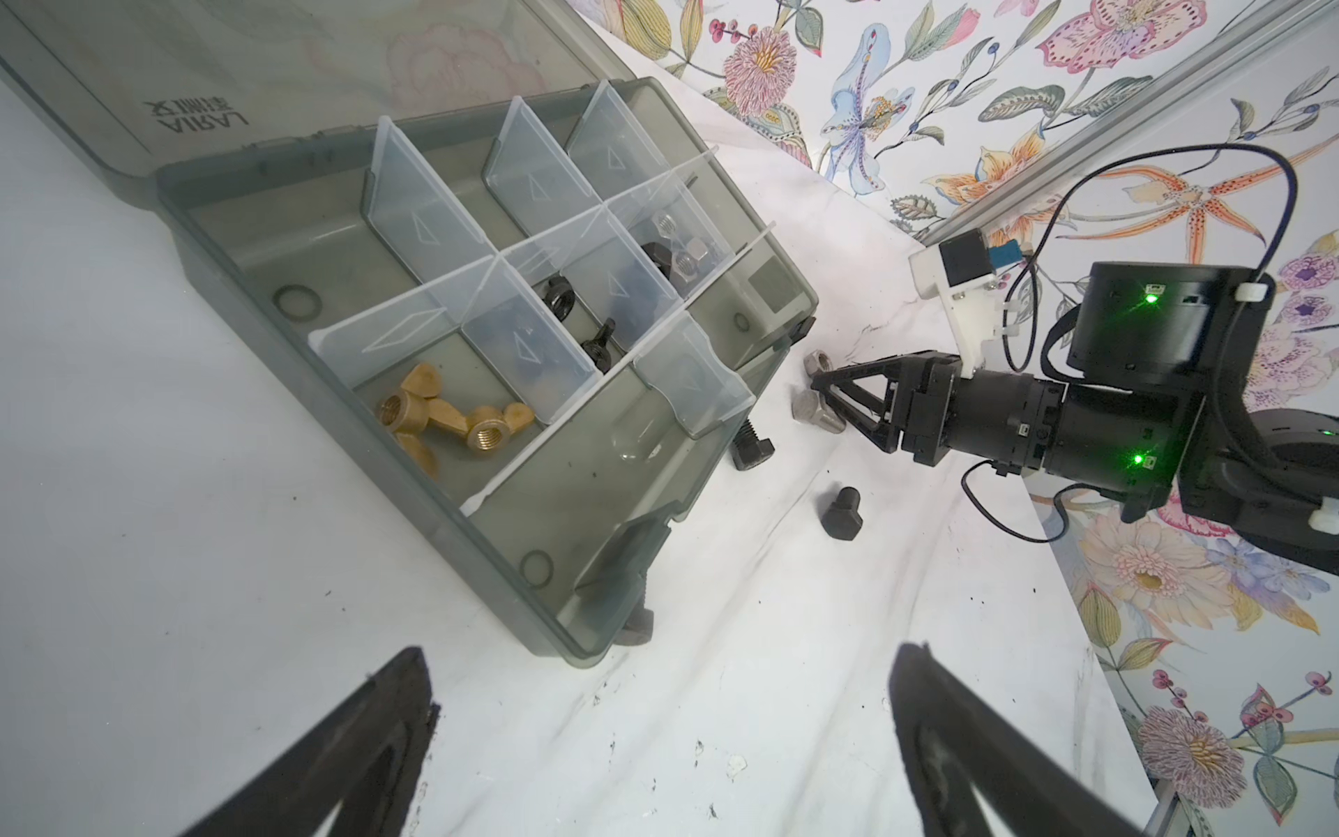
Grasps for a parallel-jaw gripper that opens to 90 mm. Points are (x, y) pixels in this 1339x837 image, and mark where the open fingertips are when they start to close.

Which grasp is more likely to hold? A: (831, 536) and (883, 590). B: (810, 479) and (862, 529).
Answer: B

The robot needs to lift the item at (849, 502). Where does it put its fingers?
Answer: [[833, 561], [845, 467]]

